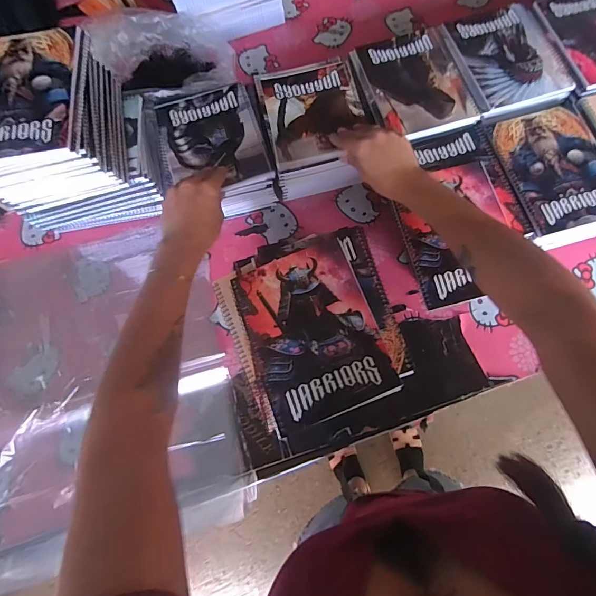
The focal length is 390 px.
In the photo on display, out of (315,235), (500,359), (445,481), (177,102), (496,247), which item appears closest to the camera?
(496,247)

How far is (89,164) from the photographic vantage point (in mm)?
520

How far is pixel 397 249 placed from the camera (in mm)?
623

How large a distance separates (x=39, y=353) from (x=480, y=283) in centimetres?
66.1

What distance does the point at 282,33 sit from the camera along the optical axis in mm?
788

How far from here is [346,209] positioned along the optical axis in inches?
25.94

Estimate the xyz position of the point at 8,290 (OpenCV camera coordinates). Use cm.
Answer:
(-47.6, -1.9, 70.9)

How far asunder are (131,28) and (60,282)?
489mm

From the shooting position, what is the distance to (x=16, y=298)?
70.1cm

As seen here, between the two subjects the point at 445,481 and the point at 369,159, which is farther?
the point at 445,481

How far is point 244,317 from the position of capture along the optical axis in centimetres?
48.4

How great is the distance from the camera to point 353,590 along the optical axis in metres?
0.256

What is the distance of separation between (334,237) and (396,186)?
102mm

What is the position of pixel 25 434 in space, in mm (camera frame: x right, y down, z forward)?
(-379, 188, 619)

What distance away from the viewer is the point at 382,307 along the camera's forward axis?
0.471 m

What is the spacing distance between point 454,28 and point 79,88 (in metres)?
0.591

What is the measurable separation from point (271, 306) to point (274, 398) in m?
0.106

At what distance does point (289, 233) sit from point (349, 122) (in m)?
0.207

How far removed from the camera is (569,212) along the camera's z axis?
0.505 m

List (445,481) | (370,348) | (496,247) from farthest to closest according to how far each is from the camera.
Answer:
(445,481) → (370,348) → (496,247)

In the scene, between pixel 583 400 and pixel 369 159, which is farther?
pixel 369 159

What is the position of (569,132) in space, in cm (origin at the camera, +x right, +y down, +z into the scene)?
(42.0, -25.7, 53.1)

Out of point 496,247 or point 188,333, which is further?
point 188,333
